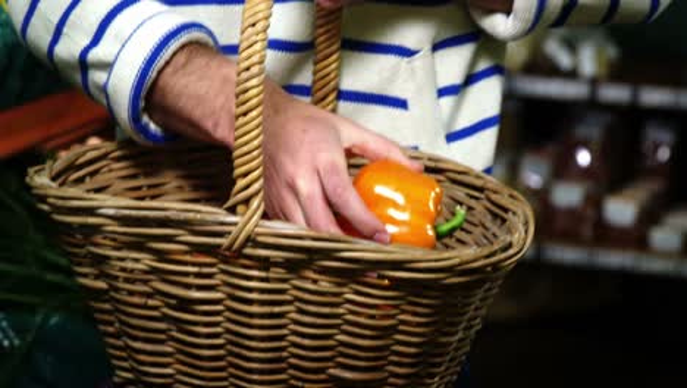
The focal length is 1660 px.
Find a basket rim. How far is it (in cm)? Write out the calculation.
Pixel: (264, 224)
Opposite edges: (27, 180), (533, 237)
Apparent span = √((533 − 27)² + (237 − 180)²) = 509 px
True span ≈ 37.4 cm
Distance = focal length × true span / apparent span = 1660 × 37.4 / 509 = 122.0 cm
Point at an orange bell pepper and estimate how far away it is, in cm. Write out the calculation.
Pixel: (401, 202)
Opposite edges: (367, 165), (435, 244)
Apparent span = √((435 − 367)² + (244 − 165)²) = 104 px
True span ≈ 8.5 cm
Distance = focal length × true span / apparent span = 1660 × 8.5 / 104 = 135.7 cm
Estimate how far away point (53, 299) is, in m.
1.504
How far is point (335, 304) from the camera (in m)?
1.215
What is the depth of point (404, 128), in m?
1.487
